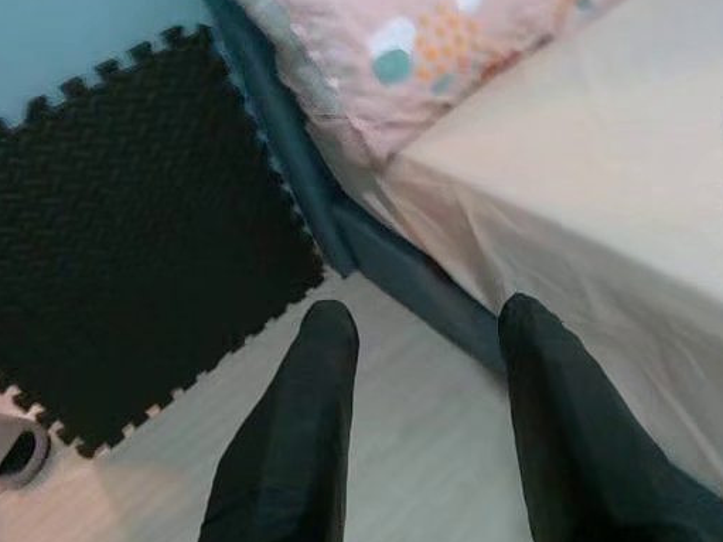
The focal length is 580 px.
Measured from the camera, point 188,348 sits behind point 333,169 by 13.3 cm.
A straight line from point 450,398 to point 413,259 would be 23.6 cm long.
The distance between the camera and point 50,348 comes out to 88.0 cm.
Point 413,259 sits 82.8 cm from the camera.
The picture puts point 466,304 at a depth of 78.6 cm.
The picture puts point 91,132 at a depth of 79.7 cm.
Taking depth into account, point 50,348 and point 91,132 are 33.0 cm apart.
